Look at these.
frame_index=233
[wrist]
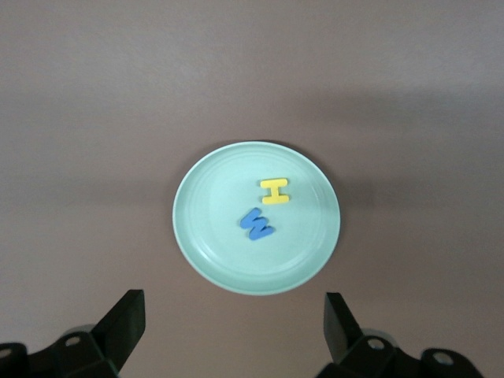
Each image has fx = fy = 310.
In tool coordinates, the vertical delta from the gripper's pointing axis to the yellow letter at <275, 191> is 5 cm up.
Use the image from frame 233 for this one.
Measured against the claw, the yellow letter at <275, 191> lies right.
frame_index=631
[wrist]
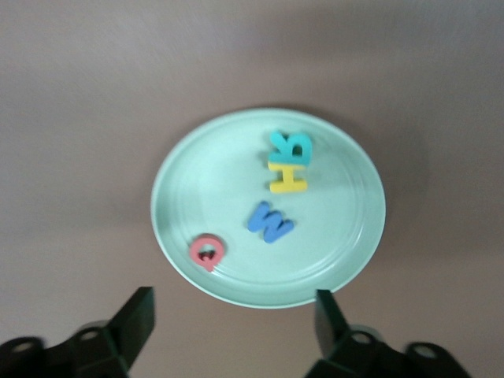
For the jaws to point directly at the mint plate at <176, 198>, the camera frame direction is up.
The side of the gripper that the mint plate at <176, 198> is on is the left.
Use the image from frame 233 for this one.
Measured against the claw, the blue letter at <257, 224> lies right.
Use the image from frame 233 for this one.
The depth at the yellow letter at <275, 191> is 37 cm.
